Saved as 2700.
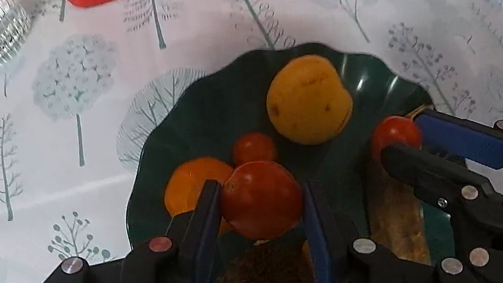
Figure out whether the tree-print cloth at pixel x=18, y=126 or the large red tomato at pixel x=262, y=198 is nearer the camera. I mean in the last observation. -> The large red tomato
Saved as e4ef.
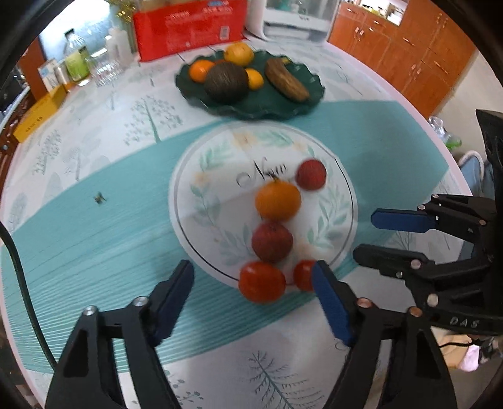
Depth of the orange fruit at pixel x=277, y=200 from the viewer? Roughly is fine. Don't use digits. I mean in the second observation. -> Fifteen centimetres
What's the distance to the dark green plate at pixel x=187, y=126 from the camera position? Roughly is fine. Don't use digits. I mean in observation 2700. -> Nineteen centimetres
